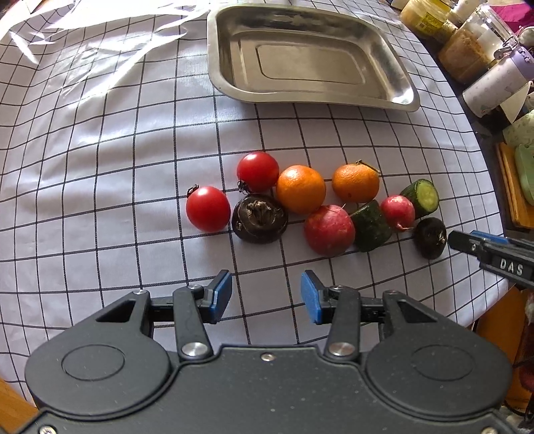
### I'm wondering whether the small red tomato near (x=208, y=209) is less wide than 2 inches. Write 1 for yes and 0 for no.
1

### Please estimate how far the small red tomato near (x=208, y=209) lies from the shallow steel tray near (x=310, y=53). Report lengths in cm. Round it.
Around 25 centimetres

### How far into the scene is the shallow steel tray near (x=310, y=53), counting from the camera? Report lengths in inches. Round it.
Around 11 inches

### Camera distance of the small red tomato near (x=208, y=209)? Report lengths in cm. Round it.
Around 18 centimetres

